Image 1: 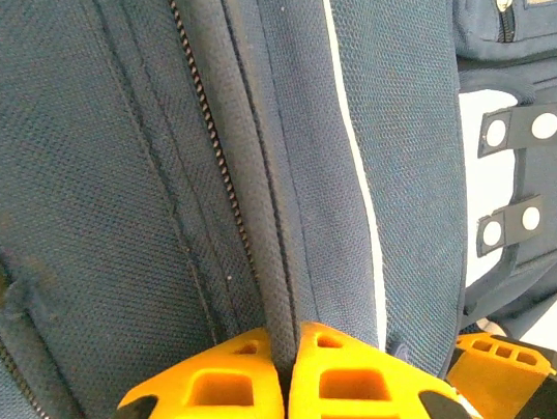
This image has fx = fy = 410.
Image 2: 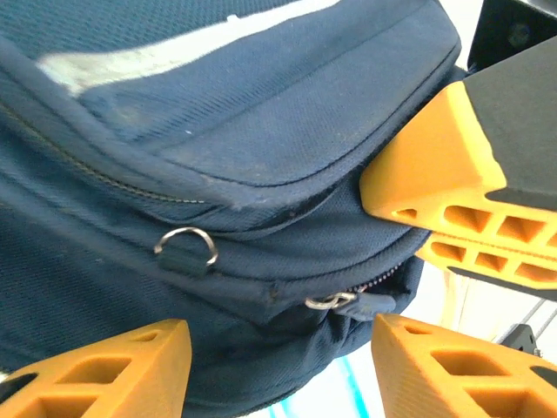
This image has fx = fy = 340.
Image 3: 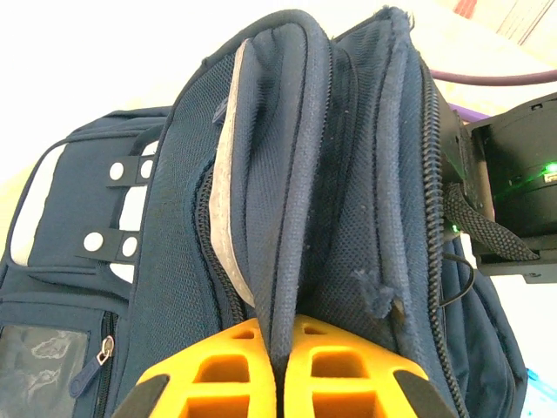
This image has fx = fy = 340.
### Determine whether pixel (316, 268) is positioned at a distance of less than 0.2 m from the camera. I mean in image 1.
Yes.

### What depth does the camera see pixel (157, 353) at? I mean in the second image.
0.073 m or so.

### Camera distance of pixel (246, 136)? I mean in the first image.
Somewhere near 0.068 m.

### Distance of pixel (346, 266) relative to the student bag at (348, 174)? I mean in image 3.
About 0.021 m apart.

